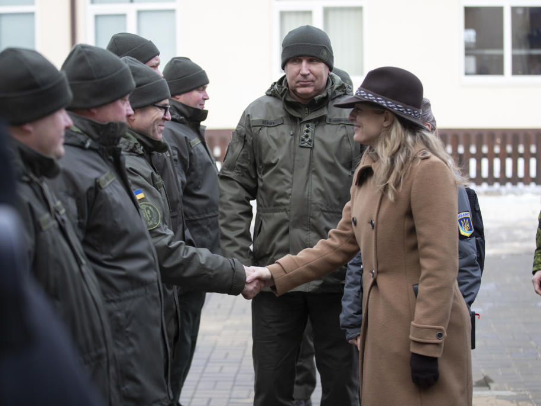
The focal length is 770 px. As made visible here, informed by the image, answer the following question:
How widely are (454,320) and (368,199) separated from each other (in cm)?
61

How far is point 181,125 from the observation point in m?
5.11

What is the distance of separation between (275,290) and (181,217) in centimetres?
81

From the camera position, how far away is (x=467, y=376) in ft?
10.3

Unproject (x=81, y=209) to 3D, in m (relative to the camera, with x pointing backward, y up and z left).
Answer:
(-2.64, -0.02, 0.65)

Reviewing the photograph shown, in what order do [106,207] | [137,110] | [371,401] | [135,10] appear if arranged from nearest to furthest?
[106,207] < [371,401] < [137,110] < [135,10]

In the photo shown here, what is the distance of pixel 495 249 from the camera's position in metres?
10.2

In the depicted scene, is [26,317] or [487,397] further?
[487,397]

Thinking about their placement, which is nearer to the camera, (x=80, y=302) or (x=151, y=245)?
(x=80, y=302)

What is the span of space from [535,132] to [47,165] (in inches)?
574

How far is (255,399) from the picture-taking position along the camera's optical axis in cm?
435

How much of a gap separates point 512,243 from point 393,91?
792 centimetres

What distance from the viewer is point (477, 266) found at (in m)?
3.56

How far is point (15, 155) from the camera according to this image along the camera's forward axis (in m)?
2.08

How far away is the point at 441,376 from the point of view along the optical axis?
3.04m

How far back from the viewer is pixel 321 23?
51.7ft

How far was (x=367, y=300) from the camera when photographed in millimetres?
3257

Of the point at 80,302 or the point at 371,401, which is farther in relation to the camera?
the point at 371,401

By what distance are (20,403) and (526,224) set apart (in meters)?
11.8

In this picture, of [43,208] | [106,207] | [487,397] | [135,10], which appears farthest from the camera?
[135,10]

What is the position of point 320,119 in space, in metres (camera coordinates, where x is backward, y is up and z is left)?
(-4.29, 0.47, -0.28)

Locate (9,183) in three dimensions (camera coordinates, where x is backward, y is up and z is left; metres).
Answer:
(-1.08, 0.03, 0.37)

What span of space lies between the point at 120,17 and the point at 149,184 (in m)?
13.1
